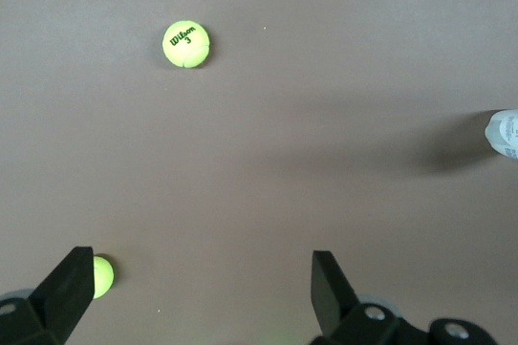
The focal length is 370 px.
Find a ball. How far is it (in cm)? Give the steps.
Location: (186, 43)
Endpoints: (162, 43), (209, 43)
Span in pixels = 209 - 162 = 47 px
Real span ~ 6.7 cm
Depth = focal length * real span / span in pixels = 370 * 6.7 / 47 = 52.7 cm
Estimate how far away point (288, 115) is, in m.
0.602
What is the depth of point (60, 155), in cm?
61.8
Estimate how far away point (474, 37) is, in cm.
57.8
